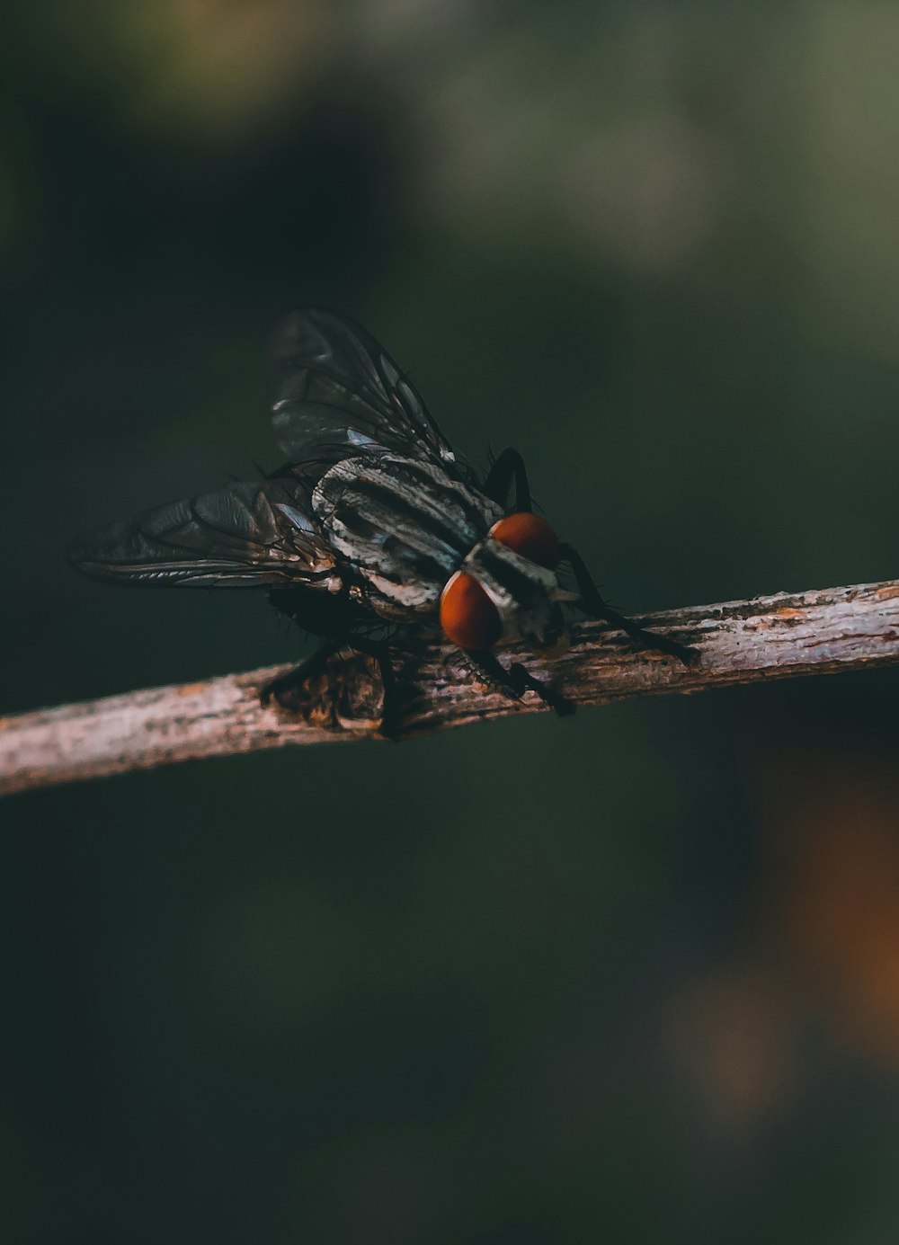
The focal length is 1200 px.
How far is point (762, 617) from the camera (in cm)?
2.5
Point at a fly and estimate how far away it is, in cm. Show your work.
Position in the image: (368, 524)
Edge pixels: (78, 539), (691, 649)
Apparent span = √((691 - 78)² + (649 - 539)²) = 623 px
Actual span ≈ 1.5 cm
Depth = focal length × actual span / apparent span = 1200 × 1.5 / 623 = 2.9 cm
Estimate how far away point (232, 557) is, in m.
0.028
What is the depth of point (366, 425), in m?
0.032
